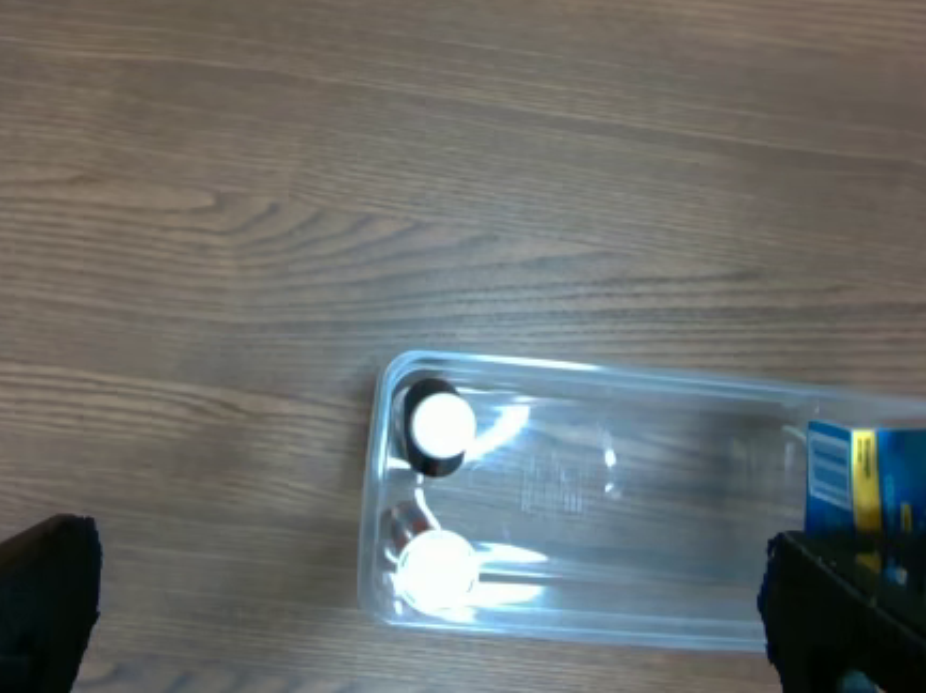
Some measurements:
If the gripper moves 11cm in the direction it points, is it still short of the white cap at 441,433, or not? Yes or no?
yes
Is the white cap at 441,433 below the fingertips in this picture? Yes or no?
no
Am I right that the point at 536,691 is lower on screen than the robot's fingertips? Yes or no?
yes
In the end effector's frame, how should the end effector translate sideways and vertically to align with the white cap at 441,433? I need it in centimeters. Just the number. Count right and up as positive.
+0.6, -12.0
